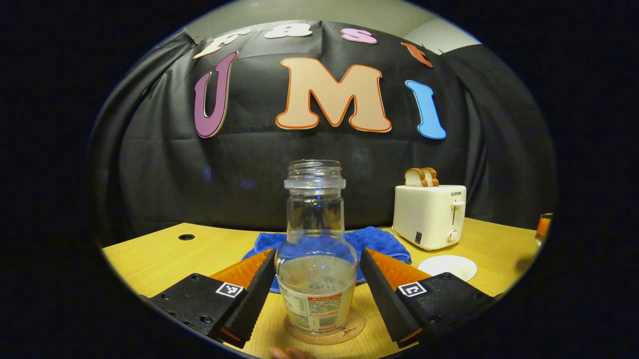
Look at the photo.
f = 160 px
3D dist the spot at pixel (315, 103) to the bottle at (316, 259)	48.4 cm
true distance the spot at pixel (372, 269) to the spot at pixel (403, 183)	44.2 cm
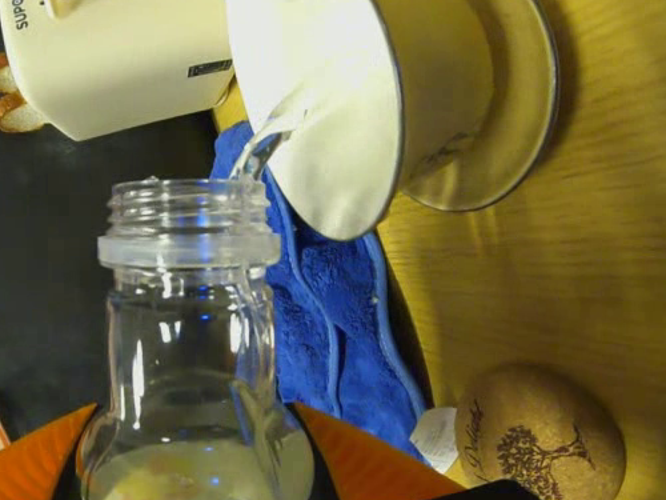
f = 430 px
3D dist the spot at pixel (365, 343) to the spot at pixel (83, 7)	26.0 cm
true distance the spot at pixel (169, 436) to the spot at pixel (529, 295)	12.4 cm
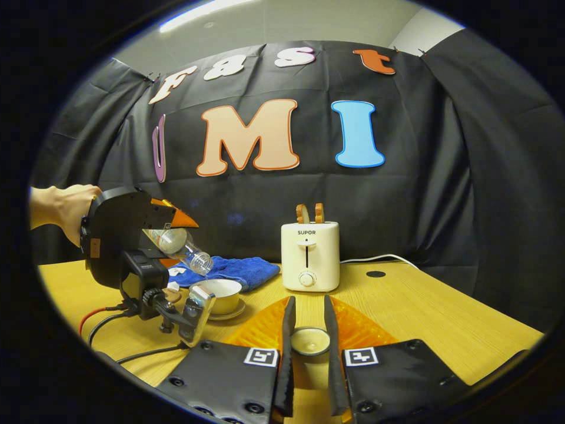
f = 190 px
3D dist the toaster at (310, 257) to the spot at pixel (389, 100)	71.6 cm
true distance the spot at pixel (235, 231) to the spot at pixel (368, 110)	70.1 cm
